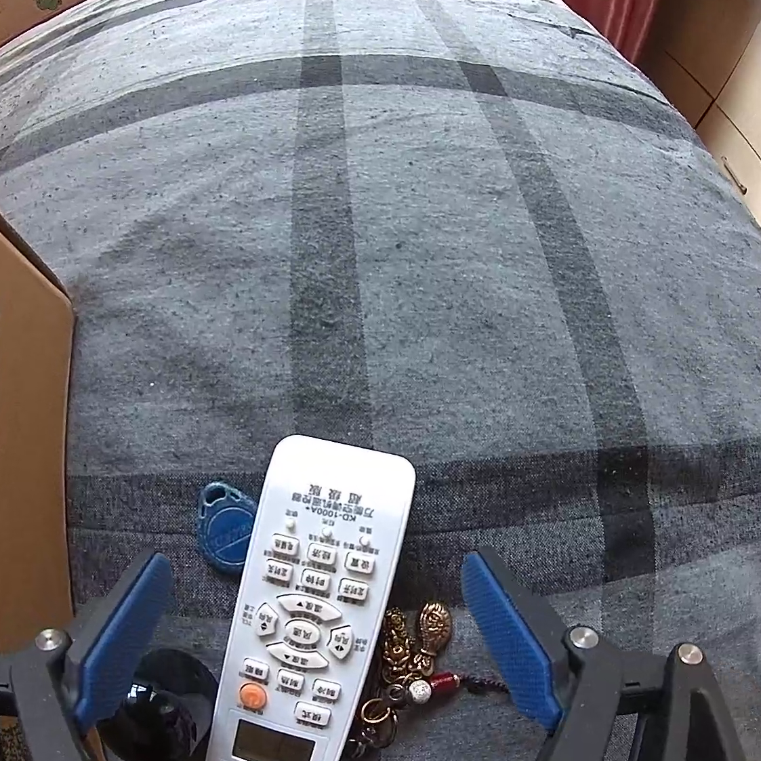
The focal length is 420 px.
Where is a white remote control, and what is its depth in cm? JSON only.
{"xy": [311, 612], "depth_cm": 12.2}
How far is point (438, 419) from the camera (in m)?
0.147
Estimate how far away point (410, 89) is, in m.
0.196
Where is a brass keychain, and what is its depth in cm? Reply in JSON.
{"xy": [408, 652], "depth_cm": 13.0}
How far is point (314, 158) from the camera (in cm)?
18.3
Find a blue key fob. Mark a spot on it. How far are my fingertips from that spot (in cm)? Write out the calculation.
Where the fingertips would meet: at (323, 553), depth ≈ 12.9 cm
Blue key fob: at (222, 527), depth ≈ 14.2 cm
Ahead = object depth − fingertip depth = 14.2 − 12.9 = 1.3 cm
Right of the fingertips ≈ -3.5 cm
Down from the fingertips ≈ -0.5 cm
Total distance = √(ahead² + right² + down²) = √(1.3² + (-3.5)² + (-0.5)²) = 3.8 cm
